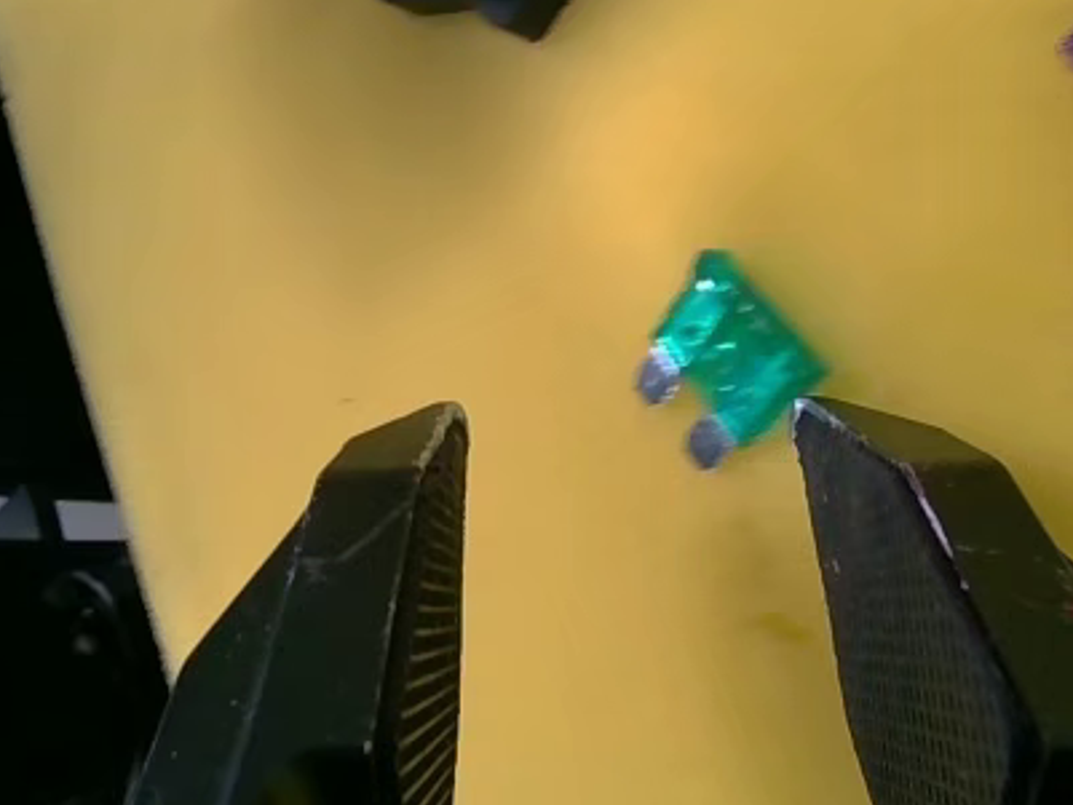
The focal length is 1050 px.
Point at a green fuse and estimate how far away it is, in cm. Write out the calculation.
Pixel: (721, 340)
Endpoints: (669, 310), (772, 426)
Size in the image = √((772 − 669)² + (426 − 310)²) = 155 px
Actual size ≈ 1.8 cm
Depth = focal length × actual size ÷ size in the image = 1050 × 1.8 ÷ 155 = 12.2 cm
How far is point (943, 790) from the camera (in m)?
0.067
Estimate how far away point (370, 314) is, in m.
0.157
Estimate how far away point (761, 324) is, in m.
0.112
